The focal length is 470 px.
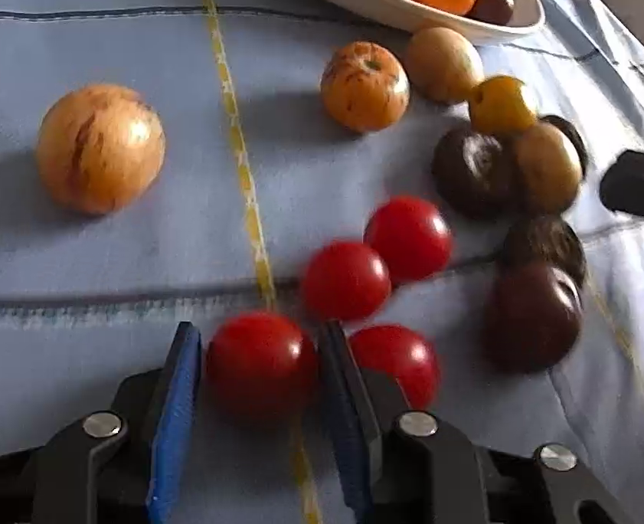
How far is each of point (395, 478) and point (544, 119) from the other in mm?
208

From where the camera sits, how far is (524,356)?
0.146m

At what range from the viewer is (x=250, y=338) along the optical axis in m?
0.114

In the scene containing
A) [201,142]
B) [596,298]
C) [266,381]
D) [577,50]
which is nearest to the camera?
[266,381]

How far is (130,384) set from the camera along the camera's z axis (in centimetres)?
9.5

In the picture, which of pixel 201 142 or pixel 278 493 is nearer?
pixel 278 493

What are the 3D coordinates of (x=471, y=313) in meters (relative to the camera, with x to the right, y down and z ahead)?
(0.057, 0.020, 0.173)

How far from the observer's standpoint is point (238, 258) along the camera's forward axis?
6.15 inches

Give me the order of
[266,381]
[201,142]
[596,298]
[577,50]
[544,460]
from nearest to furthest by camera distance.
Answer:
[544,460]
[266,381]
[201,142]
[596,298]
[577,50]

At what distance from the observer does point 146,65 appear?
0.191m

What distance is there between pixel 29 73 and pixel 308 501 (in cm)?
20.4

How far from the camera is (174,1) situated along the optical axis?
0.224 m

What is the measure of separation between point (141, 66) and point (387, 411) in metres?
0.182

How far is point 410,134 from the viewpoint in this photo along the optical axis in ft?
0.711

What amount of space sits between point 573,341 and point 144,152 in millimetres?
158

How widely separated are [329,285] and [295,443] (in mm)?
48

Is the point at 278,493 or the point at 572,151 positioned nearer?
the point at 278,493

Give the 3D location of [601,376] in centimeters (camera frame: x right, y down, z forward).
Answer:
(12.1, 5.1, 17.3)

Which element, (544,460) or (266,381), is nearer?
(544,460)

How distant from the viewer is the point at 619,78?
1.120ft

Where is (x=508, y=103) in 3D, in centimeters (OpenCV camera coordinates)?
(9.2, -7.3, 20.6)

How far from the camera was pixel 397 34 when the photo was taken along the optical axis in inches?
10.44

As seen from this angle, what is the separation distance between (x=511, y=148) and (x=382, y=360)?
0.421 feet
